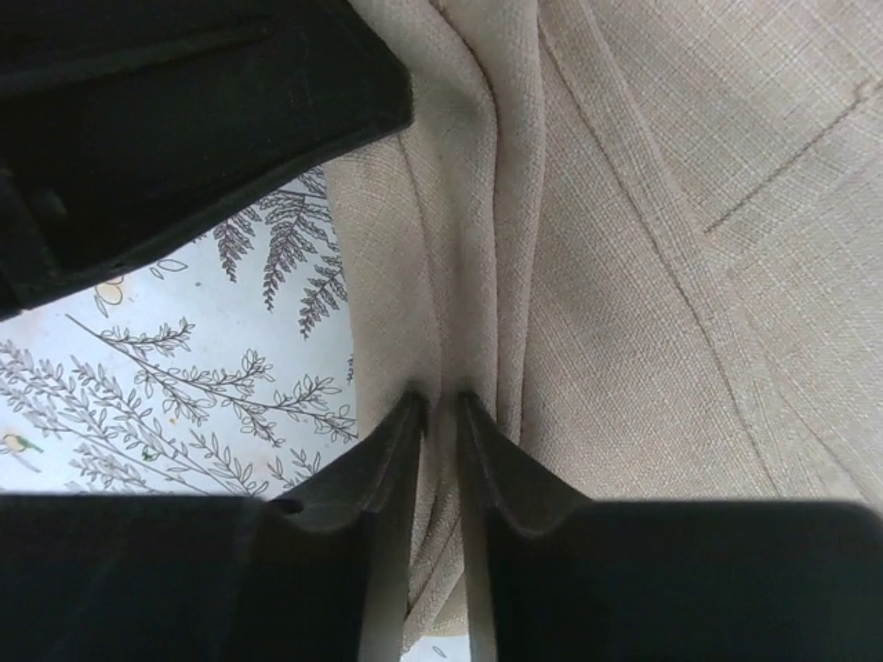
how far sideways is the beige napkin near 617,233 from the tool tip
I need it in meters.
Right by 0.041 m

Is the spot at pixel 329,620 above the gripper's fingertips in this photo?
No

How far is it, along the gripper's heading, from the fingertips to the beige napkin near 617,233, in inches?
Approx. 0.6 in

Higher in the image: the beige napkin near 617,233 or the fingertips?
The beige napkin near 617,233

